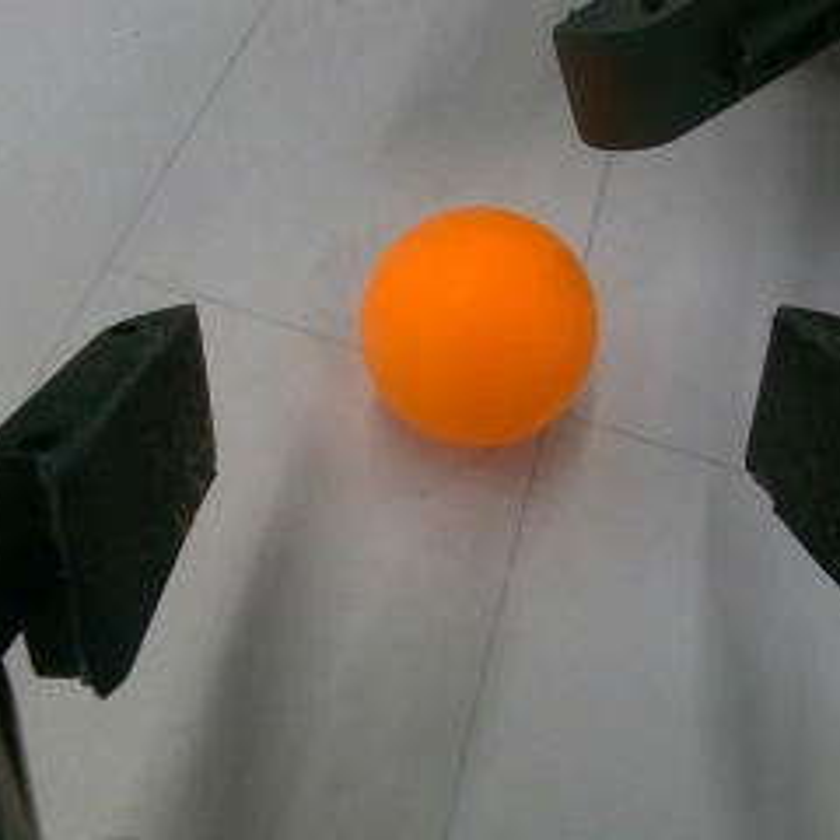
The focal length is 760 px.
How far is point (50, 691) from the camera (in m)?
0.116
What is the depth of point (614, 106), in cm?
10.0
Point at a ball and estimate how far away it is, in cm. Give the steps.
Position in the image: (481, 323)
Edges: (479, 208), (479, 446)
Apparent size = 446 - 208 = 238 px
Physical size ≈ 3.9 cm
Distance = focal length × physical size / apparent size = 760 × 3.9 / 238 = 12.5 cm
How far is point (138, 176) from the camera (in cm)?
16.2
